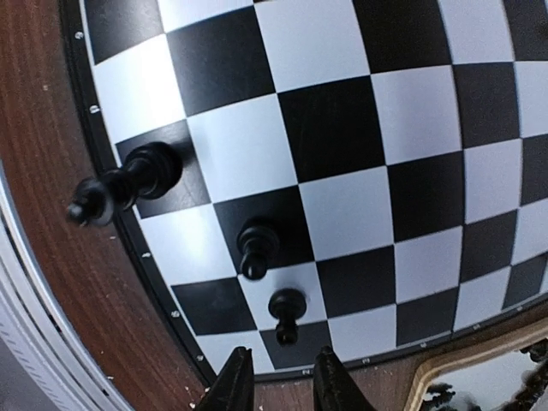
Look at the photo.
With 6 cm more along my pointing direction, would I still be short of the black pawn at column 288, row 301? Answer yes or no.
no
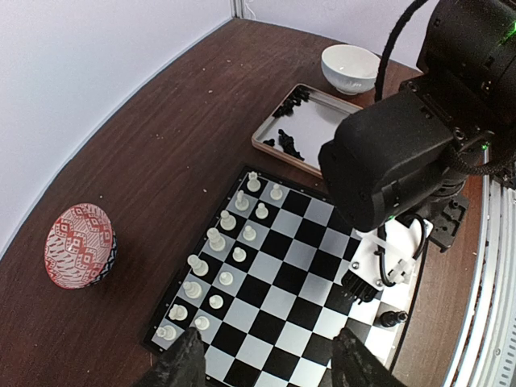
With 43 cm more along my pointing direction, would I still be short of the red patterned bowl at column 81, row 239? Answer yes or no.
no
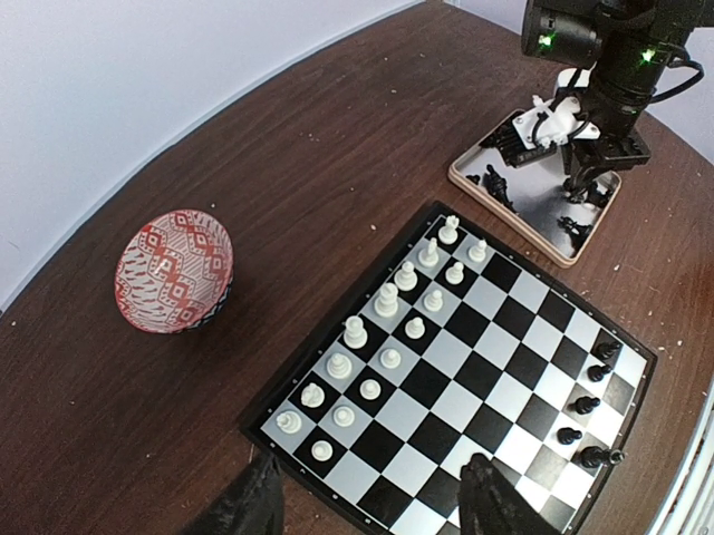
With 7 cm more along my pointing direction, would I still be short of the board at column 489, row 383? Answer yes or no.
yes
